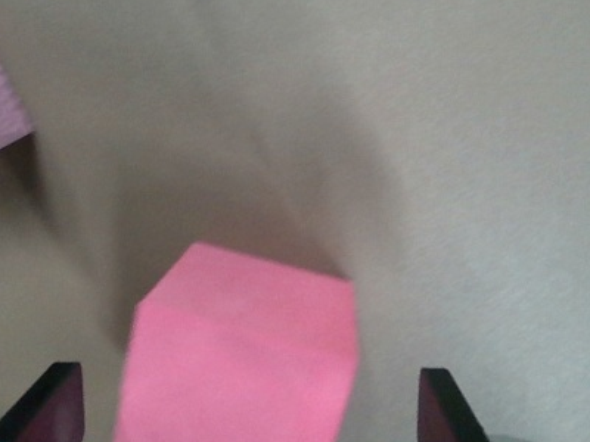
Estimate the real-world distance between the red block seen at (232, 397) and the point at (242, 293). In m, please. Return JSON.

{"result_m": 0.032}

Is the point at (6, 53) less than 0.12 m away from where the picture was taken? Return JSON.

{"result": false}

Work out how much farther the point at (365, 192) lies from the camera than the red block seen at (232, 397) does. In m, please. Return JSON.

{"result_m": 0.054}

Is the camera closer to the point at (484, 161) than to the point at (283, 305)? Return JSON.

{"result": false}

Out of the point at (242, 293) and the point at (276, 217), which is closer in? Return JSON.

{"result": "point at (242, 293)"}

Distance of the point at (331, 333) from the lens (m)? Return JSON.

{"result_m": 0.157}

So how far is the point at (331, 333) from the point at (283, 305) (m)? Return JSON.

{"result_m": 0.018}

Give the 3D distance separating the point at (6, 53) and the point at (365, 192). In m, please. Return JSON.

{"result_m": 0.134}

